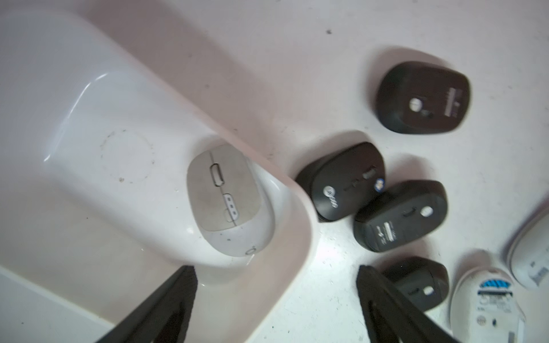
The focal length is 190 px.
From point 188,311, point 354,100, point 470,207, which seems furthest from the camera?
point 470,207

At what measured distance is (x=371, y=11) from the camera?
0.602 ft

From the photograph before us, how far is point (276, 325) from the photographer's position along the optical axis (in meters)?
0.23

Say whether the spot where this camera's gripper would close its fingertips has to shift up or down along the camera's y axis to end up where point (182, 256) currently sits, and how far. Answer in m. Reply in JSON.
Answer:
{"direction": "down", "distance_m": 0.037}

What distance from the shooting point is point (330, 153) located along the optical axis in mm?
196

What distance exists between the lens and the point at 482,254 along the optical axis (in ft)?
0.79

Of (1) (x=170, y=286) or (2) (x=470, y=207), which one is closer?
(1) (x=170, y=286)

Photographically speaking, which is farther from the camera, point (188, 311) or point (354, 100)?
point (354, 100)

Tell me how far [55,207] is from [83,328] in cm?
13.0

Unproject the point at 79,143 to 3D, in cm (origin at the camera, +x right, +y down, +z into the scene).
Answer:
(-18.0, -2.2, 17.6)

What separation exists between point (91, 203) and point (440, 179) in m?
0.37

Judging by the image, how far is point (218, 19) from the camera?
17.3 cm

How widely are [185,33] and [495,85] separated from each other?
323mm

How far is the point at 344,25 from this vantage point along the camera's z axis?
0.601 ft

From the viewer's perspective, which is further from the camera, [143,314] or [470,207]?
[470,207]

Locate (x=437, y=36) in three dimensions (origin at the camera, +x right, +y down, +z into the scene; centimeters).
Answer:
(16.4, -12.5, 19.3)

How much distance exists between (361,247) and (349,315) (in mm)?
92

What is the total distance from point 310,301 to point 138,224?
206 millimetres

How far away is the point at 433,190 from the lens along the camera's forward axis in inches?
7.21

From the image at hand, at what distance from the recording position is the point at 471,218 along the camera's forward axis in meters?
0.23

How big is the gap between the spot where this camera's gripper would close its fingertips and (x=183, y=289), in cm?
4.3

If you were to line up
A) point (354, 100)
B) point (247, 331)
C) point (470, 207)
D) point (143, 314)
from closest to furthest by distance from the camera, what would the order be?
point (143, 314), point (247, 331), point (354, 100), point (470, 207)

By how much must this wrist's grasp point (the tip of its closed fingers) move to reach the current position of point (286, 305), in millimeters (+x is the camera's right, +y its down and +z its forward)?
(13, 100, 130)

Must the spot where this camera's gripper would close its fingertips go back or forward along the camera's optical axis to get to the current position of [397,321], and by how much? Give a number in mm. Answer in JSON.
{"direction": "back", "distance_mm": 29}

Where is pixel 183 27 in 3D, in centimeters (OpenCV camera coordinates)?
(-8.2, -11.8, 17.1)

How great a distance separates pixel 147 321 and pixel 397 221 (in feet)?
0.68

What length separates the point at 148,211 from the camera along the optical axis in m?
0.19
